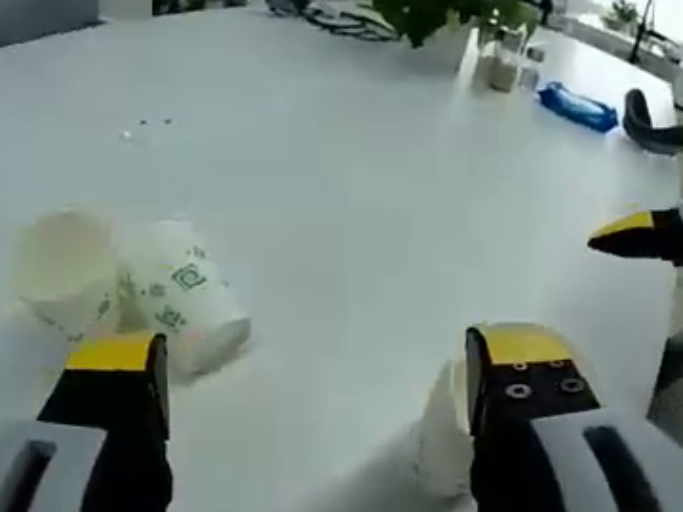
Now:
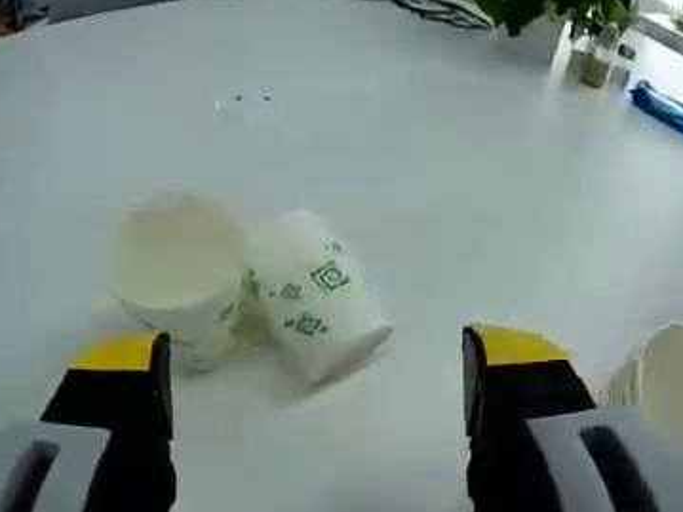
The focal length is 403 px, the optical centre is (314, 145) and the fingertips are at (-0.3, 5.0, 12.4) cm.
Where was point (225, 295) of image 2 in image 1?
[98, 293]
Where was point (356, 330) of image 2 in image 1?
[213, 322]
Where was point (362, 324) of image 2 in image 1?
[219, 317]
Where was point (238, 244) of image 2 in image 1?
[111, 249]
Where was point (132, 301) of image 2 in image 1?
[29, 300]
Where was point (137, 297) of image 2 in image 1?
[31, 296]
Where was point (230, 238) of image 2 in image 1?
[104, 245]
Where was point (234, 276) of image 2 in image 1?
[109, 277]
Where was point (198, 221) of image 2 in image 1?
[79, 230]
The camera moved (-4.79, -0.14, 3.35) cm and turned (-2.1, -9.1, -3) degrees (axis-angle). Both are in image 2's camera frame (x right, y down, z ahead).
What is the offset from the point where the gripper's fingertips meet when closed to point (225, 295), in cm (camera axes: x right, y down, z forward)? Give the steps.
Match in image 1: (98, 293)
Lens distortion: too large to triangulate
Depth by eye ≈ 17.1 cm
Right of the camera ≈ -4.0 cm
Down from the camera ≈ 6.8 cm
From the fingertips = (right, down, depth) - fingertips = (-4.0, 6.8, 17.1) - (-0.3, 5.0, 12.4) = (-3.7, 1.8, 4.7) cm
Between the fingers? no
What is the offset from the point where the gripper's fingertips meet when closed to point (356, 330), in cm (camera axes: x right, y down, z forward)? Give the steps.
Match in image 1: (213, 322)
Lens distortion: too large to triangulate
Depth by eye ≈ 18.0 cm
Right of the camera ≈ 2.1 cm
Down from the camera ≈ 8.9 cm
From the fingertips = (right, down, depth) - fingertips = (2.1, 8.9, 18.0) - (-0.3, 5.0, 12.4) = (2.4, 3.9, 5.6) cm
Between the fingers? no
